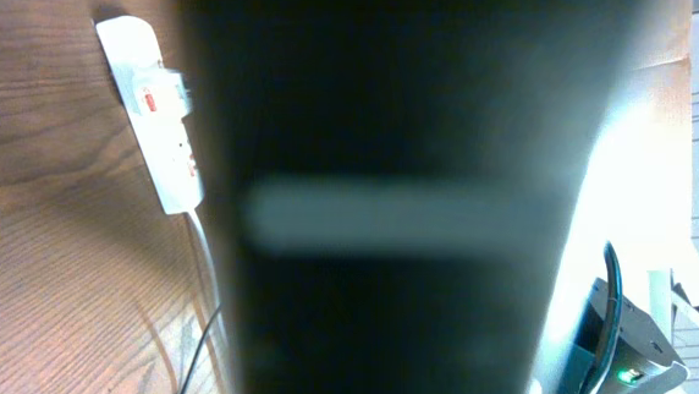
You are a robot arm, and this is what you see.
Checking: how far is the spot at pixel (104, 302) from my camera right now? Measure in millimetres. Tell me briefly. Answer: The camera is 345 mm from the spot at pixel (104, 302).
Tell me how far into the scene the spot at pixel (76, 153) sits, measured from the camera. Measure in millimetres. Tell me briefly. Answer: 338 mm, roughly.
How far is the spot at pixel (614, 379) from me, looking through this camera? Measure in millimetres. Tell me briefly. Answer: It's roughly 188 mm from the lens.
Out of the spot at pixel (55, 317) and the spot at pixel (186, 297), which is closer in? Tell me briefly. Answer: The spot at pixel (55, 317) is closer.
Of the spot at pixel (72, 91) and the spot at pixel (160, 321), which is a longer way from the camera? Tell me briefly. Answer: That's the spot at pixel (160, 321).
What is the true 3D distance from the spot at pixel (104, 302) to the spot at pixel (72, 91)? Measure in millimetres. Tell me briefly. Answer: Approximately 185 mm.
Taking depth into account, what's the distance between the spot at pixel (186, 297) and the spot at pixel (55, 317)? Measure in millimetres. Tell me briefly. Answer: Around 160 mm.
